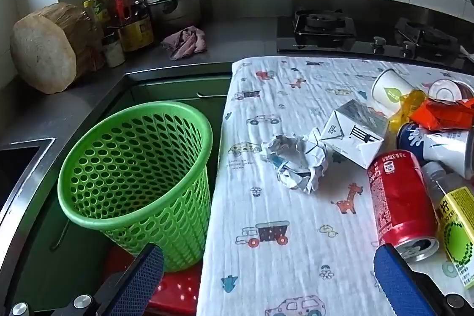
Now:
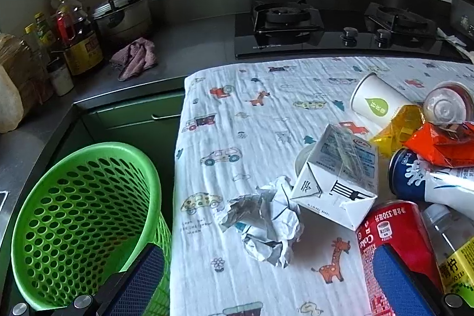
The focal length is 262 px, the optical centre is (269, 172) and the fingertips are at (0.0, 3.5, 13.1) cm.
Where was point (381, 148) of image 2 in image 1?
[392, 126]
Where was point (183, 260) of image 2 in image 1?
[227, 187]
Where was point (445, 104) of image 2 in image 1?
[446, 91]
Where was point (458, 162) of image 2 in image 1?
[446, 123]
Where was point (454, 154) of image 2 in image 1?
[442, 115]
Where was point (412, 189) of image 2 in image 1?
[414, 149]
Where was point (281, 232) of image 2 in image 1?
[311, 162]
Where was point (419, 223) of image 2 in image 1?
[416, 165]
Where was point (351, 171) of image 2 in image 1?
[366, 122]
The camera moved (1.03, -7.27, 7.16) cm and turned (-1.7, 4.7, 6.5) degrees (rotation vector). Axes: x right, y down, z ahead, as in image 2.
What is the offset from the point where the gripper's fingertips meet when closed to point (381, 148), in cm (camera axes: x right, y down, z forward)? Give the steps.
In image 1: (392, 126)
Lens distortion: too large to triangulate
Estimated depth ≈ 30.9 cm
Right of the camera ≈ 14.1 cm
Down from the camera ≈ -3.0 cm
From the fingertips = (right, down, depth) - fingertips = (14.1, -3.0, 30.9) - (0.0, 3.5, 13.1) = (14.1, -6.5, 17.8) cm
If I closed now, would that point be between the fingertips? no
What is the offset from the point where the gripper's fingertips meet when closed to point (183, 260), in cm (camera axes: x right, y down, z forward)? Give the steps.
In image 1: (227, 187)
Lens distortion: too large to triangulate
Estimated depth ≈ 24.3 cm
Right of the camera ≈ -8.7 cm
Down from the camera ≈ 8.9 cm
From the fingertips = (right, down, depth) - fingertips = (-8.7, 8.9, 24.3) - (0.0, 3.5, 13.1) = (-8.7, 5.4, 11.2) cm
If I closed now, would that point be between the fingertips? no
